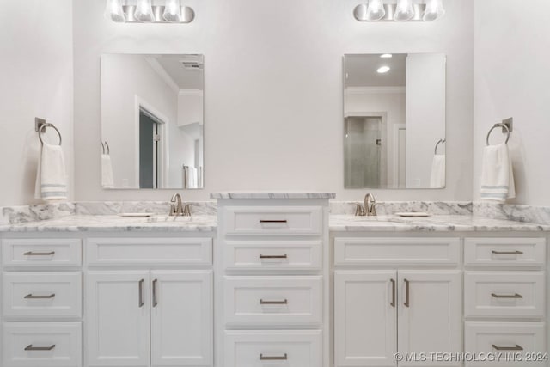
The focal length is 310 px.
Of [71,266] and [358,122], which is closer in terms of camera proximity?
[71,266]

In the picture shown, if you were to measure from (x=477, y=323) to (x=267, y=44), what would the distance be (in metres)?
1.98

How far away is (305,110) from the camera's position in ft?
6.75

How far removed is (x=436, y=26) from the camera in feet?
6.77

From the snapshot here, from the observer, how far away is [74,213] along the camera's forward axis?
80.0 inches

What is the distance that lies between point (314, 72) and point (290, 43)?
254 millimetres

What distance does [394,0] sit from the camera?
6.78 feet

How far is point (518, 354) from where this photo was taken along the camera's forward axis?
4.91 ft

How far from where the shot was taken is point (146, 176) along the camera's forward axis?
6.72 ft

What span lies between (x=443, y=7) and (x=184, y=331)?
2.52 m

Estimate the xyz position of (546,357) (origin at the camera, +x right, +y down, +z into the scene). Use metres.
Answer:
(1.31, 0.83, 1.49)

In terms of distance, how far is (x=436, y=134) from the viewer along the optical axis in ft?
6.72

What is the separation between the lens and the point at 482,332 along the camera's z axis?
149 cm

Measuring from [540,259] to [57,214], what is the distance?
8.63 feet

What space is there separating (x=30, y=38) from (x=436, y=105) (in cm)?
245

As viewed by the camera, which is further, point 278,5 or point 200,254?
point 278,5

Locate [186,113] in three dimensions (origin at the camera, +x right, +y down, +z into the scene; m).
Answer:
(-0.58, -0.46, 2.04)

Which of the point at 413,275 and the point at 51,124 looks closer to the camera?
the point at 413,275

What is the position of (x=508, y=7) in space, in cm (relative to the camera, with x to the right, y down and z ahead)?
(133, -100, 176)

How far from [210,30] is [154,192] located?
3.73ft

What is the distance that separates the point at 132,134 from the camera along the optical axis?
2.04 meters
